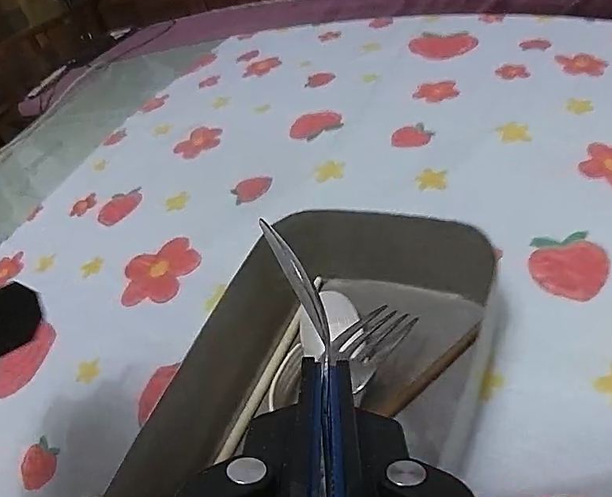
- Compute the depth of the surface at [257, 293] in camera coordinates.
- The depth is 25.4 centimetres.
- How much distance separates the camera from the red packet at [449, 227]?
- The camera can't see the red packet from here.
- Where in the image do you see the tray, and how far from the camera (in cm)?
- [453, 245], 22.9 centimetres
